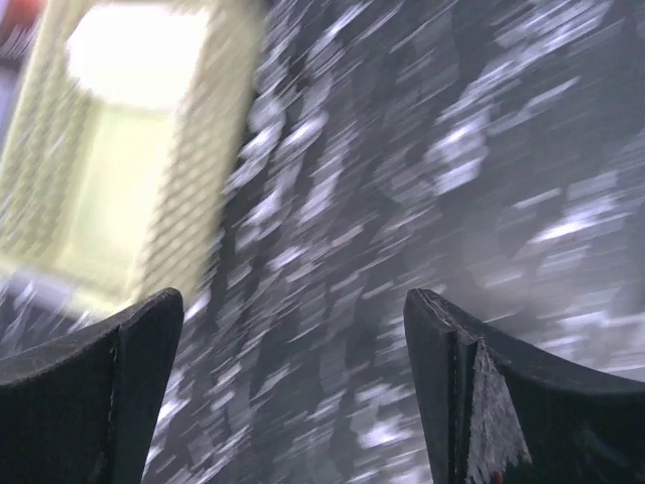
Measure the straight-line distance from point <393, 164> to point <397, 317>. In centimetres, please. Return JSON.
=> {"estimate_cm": 11.4}
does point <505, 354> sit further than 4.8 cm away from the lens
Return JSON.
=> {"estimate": true}
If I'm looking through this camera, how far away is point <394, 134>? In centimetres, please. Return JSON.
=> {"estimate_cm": 33.6}
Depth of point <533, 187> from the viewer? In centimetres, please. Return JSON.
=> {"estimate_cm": 29.1}
